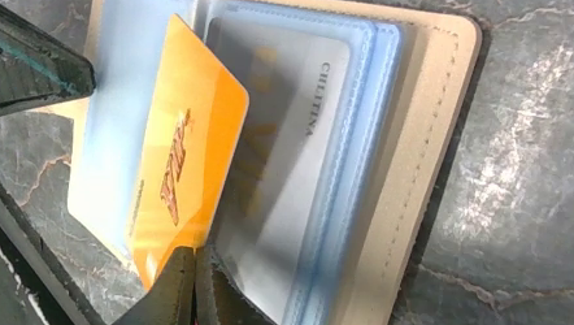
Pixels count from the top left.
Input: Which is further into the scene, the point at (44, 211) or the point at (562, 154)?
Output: point at (44, 211)
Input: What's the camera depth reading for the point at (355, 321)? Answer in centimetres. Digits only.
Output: 13.8
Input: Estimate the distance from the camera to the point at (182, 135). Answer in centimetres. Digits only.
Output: 15.7
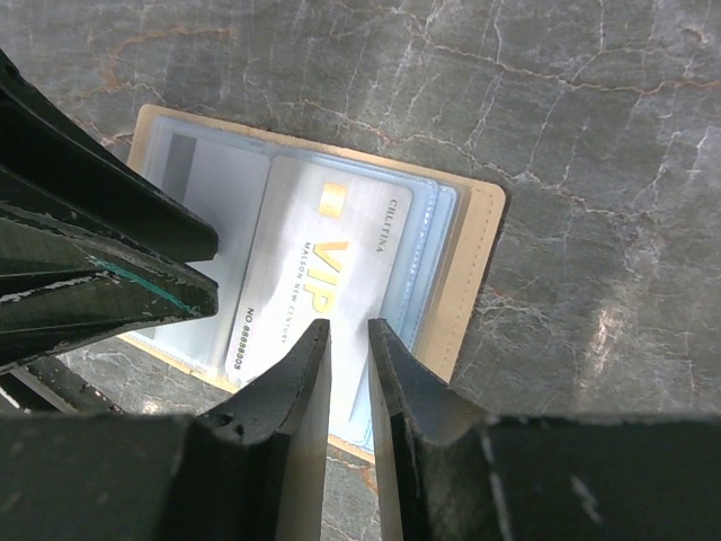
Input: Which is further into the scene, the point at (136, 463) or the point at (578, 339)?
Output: point at (578, 339)
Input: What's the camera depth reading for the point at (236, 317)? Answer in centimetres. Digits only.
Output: 18.7
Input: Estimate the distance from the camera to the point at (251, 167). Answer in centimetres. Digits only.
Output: 18.1
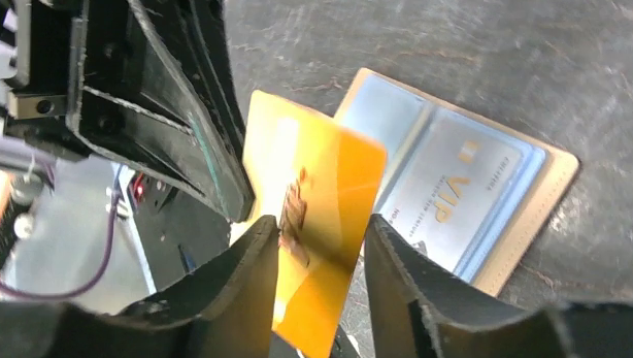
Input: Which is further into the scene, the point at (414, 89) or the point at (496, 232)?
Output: point at (414, 89)
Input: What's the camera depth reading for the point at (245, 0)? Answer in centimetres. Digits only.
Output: 46.2
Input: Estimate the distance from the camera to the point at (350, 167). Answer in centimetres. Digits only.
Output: 13.2
